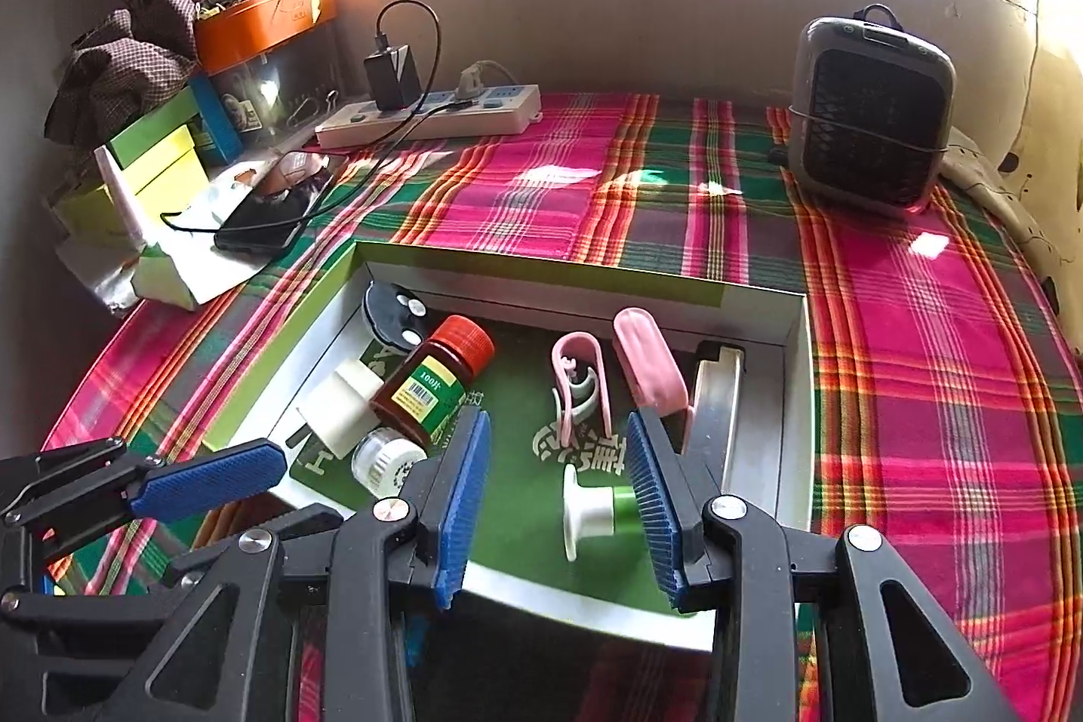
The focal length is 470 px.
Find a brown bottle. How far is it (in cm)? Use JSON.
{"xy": [420, 395], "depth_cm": 17.8}
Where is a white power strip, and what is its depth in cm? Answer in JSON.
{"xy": [504, 109], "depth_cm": 40.3}
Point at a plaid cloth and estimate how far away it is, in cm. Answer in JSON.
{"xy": [932, 446], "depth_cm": 15.6}
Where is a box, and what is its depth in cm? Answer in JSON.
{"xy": [609, 589], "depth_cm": 14.2}
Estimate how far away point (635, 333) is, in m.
0.192
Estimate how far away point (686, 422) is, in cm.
17.9
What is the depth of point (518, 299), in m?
0.236
